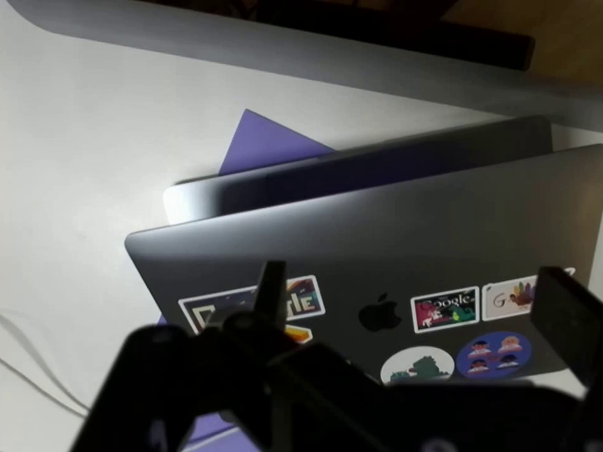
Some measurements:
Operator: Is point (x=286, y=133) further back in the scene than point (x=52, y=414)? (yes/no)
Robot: No.
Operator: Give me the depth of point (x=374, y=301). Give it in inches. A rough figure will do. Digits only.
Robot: 13
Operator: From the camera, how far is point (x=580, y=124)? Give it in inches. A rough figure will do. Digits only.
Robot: 14
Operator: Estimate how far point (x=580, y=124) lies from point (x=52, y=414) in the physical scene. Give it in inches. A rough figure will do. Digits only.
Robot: 20
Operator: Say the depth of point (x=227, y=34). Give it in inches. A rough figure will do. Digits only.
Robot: 14
